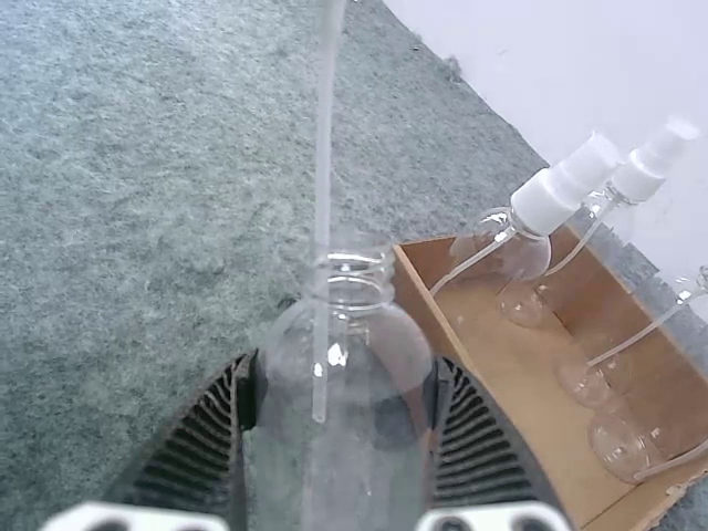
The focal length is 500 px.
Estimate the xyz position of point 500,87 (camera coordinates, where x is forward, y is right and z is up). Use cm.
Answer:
(54.4, 14.7, 19.4)

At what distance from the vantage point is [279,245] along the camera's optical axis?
30.0 cm

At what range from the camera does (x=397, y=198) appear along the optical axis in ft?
1.243

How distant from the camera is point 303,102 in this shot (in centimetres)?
41.6

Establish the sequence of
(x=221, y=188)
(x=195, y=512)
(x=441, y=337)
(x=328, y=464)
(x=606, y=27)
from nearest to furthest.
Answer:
(x=195, y=512), (x=328, y=464), (x=441, y=337), (x=221, y=188), (x=606, y=27)

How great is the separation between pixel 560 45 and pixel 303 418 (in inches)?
19.42

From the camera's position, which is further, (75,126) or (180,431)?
(75,126)

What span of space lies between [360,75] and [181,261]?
0.301 meters

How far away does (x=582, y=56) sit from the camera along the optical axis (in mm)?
474

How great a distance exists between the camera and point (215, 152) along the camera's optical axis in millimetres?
333

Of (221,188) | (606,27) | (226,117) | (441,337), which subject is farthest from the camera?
(606,27)

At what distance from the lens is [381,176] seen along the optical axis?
0.390 meters

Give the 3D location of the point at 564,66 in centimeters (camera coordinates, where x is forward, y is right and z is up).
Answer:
(48.8, 19.4, 19.4)

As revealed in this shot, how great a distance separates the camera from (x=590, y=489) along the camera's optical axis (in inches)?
10.71

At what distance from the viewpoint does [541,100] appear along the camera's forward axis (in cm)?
51.4

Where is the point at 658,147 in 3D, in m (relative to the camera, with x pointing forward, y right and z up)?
(0.248, 0.145, 0.059)

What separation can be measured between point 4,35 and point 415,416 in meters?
0.380

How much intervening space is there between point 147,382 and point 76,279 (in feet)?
0.210

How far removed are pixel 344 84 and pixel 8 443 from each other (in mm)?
382

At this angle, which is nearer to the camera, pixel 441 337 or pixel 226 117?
pixel 441 337

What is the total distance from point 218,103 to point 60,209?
0.493 feet

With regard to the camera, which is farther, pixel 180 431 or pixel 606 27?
pixel 606 27

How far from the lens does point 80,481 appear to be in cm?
18.7
